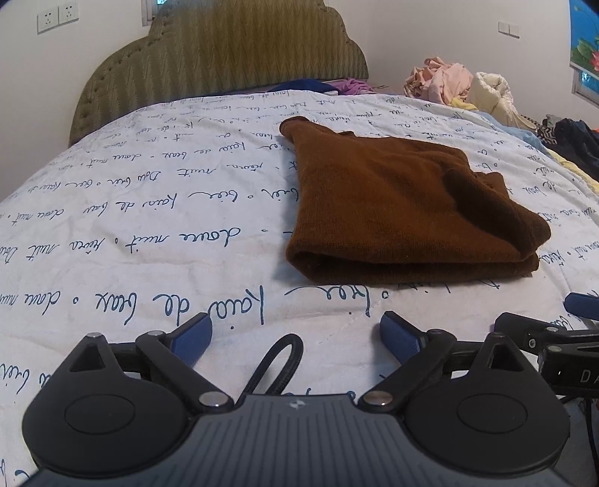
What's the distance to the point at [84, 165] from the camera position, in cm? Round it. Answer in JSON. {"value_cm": 32}
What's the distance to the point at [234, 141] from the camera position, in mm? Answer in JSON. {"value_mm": 376}
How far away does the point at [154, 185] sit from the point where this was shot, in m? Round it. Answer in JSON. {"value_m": 0.28}
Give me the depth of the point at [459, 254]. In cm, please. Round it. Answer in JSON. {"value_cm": 16}
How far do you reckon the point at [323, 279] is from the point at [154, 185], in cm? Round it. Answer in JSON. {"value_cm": 23}
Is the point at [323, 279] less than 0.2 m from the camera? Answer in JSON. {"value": true}
